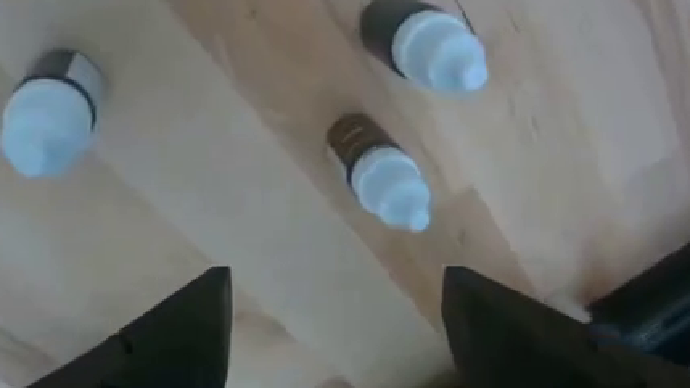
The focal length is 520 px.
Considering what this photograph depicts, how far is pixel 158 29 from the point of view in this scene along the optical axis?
0.438 feet

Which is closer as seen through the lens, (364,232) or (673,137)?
(364,232)

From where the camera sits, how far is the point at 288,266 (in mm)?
186

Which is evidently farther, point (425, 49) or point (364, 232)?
point (364, 232)

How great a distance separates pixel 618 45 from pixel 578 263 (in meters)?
0.09

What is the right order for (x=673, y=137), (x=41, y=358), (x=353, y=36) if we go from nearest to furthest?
(x=353, y=36) < (x=41, y=358) < (x=673, y=137)

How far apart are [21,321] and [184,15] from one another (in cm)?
11.6

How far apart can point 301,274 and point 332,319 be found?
0.03m

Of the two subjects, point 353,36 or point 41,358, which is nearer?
point 353,36

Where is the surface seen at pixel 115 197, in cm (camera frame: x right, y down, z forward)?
(-7.0, 0.1, 15.3)

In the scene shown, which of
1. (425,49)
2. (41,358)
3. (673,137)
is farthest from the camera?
(673,137)

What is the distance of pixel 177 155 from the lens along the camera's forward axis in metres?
0.15

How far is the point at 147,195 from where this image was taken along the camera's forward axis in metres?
0.16

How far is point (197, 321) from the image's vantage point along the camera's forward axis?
0.08 m

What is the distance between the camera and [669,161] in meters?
0.22

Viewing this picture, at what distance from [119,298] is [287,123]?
84 millimetres

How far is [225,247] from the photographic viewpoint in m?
0.17

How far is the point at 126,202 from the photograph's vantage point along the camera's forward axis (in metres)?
0.15

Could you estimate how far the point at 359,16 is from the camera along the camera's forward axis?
0.15m

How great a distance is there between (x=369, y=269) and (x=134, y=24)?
4.65 inches

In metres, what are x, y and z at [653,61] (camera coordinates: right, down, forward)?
(0.106, -0.046, 0.192)

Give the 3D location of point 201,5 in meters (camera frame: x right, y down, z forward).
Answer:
(-0.038, -0.050, 0.134)

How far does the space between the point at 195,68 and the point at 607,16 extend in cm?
13.2
